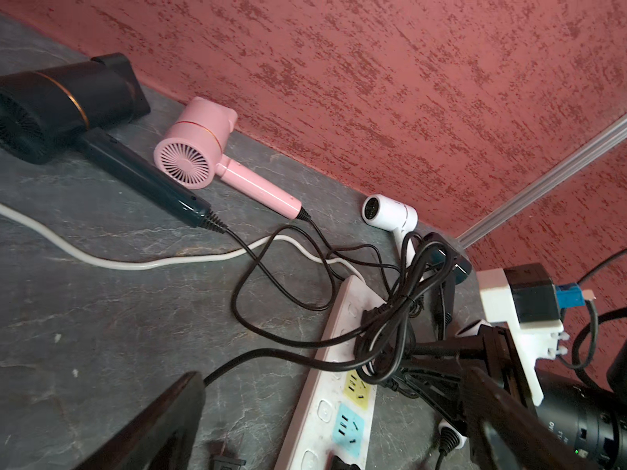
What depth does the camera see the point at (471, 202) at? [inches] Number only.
30
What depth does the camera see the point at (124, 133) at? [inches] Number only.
14
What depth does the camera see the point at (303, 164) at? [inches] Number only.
24
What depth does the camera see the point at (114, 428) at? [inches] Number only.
8
